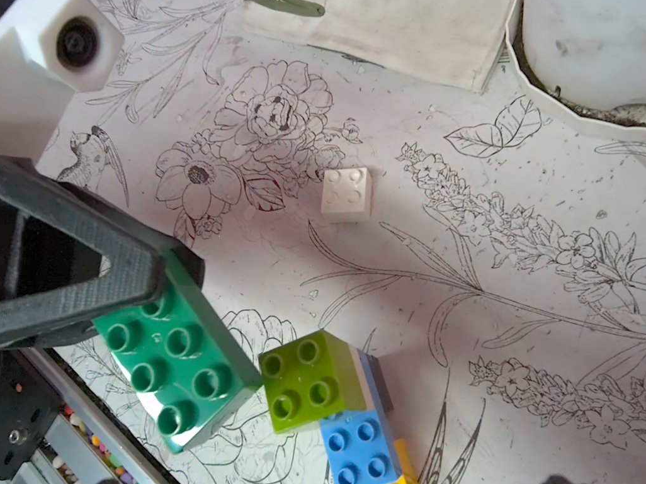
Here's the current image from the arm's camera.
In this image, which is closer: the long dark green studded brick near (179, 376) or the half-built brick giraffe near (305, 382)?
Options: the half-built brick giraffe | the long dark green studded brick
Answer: the long dark green studded brick
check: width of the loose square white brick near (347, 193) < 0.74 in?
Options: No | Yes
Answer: No
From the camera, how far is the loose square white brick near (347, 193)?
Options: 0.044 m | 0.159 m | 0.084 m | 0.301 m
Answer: 0.301 m
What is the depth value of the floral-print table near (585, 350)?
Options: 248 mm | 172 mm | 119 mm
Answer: 248 mm
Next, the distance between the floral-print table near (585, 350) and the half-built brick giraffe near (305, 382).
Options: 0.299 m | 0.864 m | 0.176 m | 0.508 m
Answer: 0.176 m
